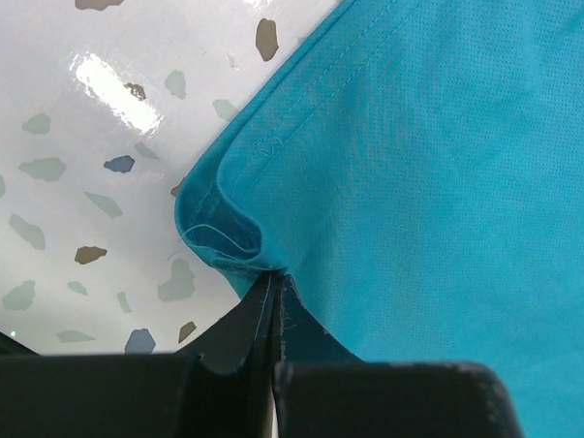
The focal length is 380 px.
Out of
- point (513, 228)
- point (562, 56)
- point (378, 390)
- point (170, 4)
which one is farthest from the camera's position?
point (513, 228)

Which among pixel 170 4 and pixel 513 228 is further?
pixel 513 228

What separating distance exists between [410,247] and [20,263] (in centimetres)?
16.5

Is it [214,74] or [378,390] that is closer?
[378,390]

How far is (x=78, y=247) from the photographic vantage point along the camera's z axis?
0.502 feet

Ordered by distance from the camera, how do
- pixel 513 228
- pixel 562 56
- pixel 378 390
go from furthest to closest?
1. pixel 513 228
2. pixel 562 56
3. pixel 378 390

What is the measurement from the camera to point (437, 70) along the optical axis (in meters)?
0.15

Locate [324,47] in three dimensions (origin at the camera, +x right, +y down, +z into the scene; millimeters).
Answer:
(12, -63, 139)

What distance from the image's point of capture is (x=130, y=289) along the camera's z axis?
0.532 feet

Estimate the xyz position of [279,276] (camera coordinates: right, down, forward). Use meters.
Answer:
(-0.005, 0.021, 0.137)

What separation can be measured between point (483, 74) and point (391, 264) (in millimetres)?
89

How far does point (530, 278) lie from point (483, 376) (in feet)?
0.62

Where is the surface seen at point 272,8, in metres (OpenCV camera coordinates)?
(-0.007, -0.075, 0.133)

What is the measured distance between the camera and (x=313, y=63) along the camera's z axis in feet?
0.46

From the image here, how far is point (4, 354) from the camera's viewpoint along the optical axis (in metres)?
0.16

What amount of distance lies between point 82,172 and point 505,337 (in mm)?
219

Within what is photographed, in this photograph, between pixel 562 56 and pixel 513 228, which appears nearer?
pixel 562 56

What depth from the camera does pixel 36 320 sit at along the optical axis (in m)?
0.16

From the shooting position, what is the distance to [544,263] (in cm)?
18.6

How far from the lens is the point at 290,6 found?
13.4 centimetres

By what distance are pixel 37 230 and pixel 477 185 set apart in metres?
0.18

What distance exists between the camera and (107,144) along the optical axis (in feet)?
0.46

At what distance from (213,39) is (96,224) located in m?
0.09
